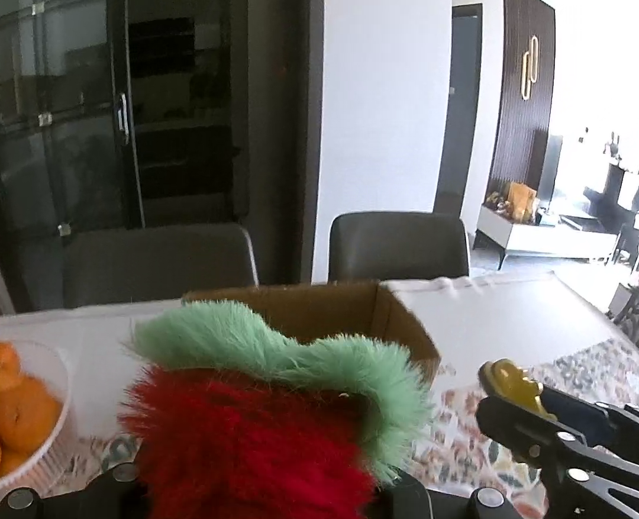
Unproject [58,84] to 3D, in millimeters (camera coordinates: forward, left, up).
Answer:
(1053, 972, 753)

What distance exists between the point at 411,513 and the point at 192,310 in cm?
6.7

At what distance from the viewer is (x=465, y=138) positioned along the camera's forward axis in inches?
114.50

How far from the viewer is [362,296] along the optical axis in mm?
440

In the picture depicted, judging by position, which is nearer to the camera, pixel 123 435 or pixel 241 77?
pixel 123 435

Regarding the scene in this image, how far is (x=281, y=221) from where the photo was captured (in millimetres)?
1775

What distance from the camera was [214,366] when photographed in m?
0.074

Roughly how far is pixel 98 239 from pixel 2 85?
1179mm

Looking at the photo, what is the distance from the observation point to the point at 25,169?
114.0 cm

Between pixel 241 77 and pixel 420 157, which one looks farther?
pixel 420 157

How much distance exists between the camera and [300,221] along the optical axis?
159.4 cm

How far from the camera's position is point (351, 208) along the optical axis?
5.239 ft

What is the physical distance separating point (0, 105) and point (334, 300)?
1.581 m

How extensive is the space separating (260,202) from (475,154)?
208.0 cm

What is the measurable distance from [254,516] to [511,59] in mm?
3179

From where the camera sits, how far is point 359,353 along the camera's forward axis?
7.8 centimetres

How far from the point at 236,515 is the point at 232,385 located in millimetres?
27

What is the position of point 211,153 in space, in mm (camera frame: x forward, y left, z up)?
(2225, 671, 704)

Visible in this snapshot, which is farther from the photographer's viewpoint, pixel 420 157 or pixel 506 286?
pixel 420 157

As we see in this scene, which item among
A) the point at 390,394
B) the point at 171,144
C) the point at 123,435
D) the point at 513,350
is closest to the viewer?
the point at 390,394

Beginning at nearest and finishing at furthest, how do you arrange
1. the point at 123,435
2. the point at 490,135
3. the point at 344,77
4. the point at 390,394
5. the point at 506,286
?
the point at 390,394, the point at 123,435, the point at 506,286, the point at 344,77, the point at 490,135

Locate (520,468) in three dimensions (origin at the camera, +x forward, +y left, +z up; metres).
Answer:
(0.369, -0.281, -0.254)

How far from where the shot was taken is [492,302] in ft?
2.399
